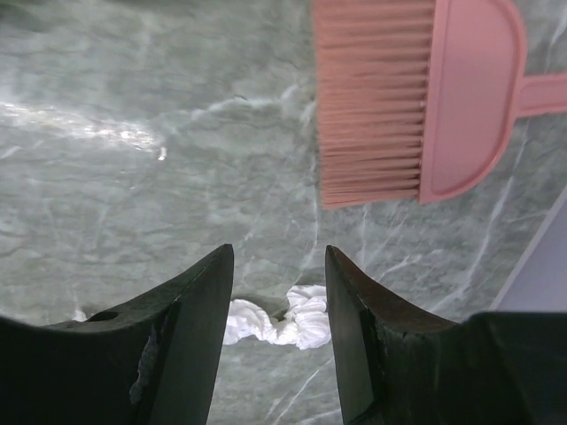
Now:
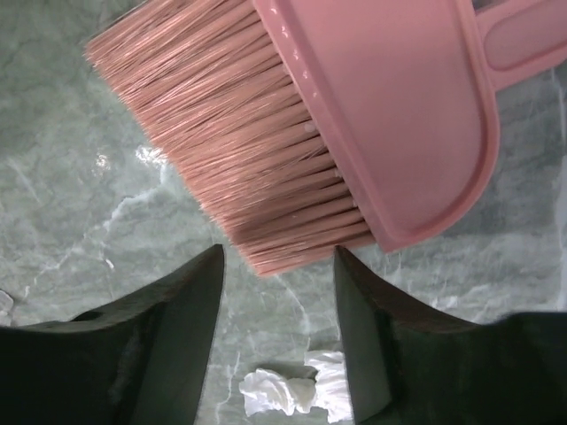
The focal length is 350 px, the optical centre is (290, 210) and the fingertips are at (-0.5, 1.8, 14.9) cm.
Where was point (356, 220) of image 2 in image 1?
[413, 176]
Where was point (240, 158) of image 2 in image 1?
[372, 106]
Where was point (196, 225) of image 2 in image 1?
[282, 143]
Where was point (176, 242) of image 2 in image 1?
[252, 152]
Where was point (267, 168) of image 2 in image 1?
[382, 121]
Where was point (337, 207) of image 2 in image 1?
[407, 163]
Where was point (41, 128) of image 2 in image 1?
[209, 6]
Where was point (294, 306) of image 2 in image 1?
[310, 240]
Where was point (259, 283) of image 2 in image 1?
[296, 211]
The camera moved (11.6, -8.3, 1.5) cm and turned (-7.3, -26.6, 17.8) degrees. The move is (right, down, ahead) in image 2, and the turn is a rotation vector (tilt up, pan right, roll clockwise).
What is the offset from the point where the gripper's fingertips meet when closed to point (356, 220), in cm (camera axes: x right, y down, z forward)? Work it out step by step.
Same point in image 1: (413, 176)
Lens distortion: small
With the camera's turn undone = (413, 176) rotated by (7.3, 26.6, -17.8) degrees = (623, 28)
Shift in x = 623 - 356 = 267 px
Pixels from centre = 623 - 290 = 333 px
Depth = (focal length · move right - pixels from centre · move ahead) / shift = (350 · 11.6 - 333 · 1.5) / 267 = (4060 - 499.5) / 267 = 3560.5 / 267 = 13.3 cm
Right of the camera = (x - centre x) · depth / focal length = (356 - 290) · 13.3 / 350 = 2.5 cm
Down from the camera = (y - centre y) · depth / focal length = (220 - 210) · 13.3 / 350 = 0.4 cm
Offset = (right, down, depth) - fingertips = (2.5, 0.4, 13.3) - (-0.5, 1.8, 14.9) = (3.0, -1.4, -1.6) cm
Between the fingers? no
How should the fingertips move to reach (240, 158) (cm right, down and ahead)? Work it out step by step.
Same point in image 1: (372, 106)
Lens distortion: small
With the camera's turn undone = (372, 106) rotated by (7.3, 26.6, -17.8) degrees = (529, -34)
Shift in x = 529 - 240 = 289 px
Pixels from centre = 529 - 290 = 239 px
Depth = (focal length · move right - pixels from centre · move ahead) / shift = (350 · 11.6 - 239 · 1.5) / 289 = (4060 - 358.5) / 289 = 3701.5 / 289 = 12.8 cm
Right of the camera = (x - centre x) · depth / focal length = (240 - 290) · 12.8 / 350 = -1.8 cm
Down from the camera = (y - centre y) · depth / focal length = (158 - 210) · 12.8 / 350 = -1.9 cm
Offset = (right, down, depth) - fingertips = (-1.8, -1.9, 12.8) - (-0.5, 1.8, 14.9) = (-1.3, -3.7, -2.1) cm
Between the fingers? no
